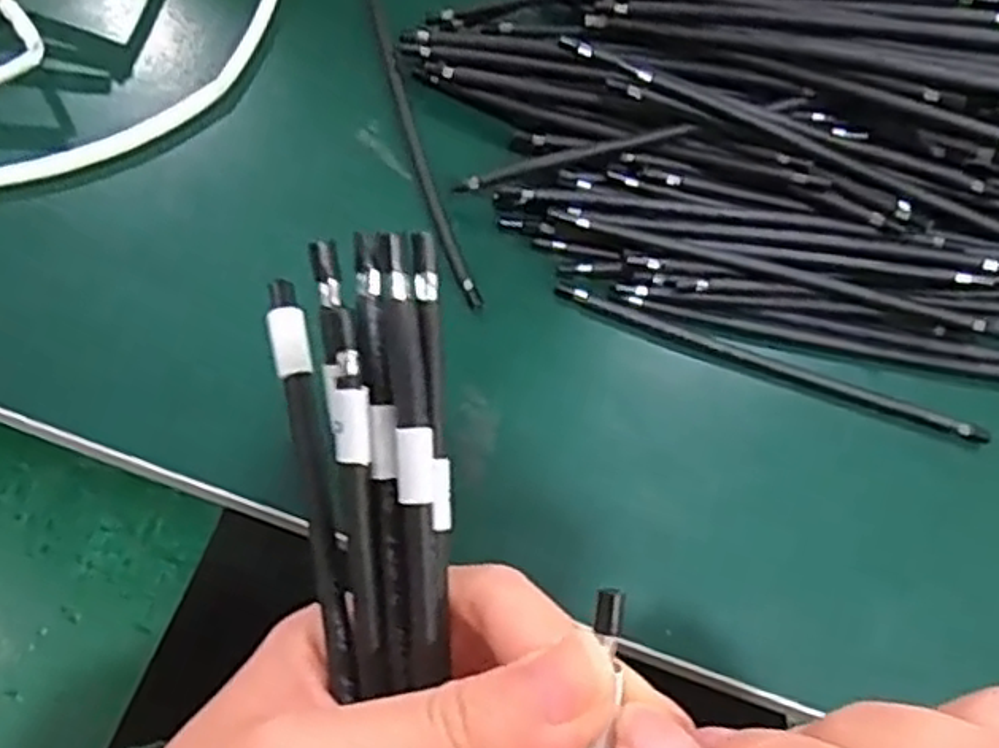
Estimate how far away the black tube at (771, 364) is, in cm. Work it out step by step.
Edge pixels: (556, 293), (987, 443)
Physical size ≈ 16.7 cm
Apparent size = √((987 − 556)² + (443 − 293)²) = 456 px
Focal length ≈ 930 px
Distance from the camera = focal length × physical size ÷ apparent size = 930 × 16.7 ÷ 456 = 34.1 cm
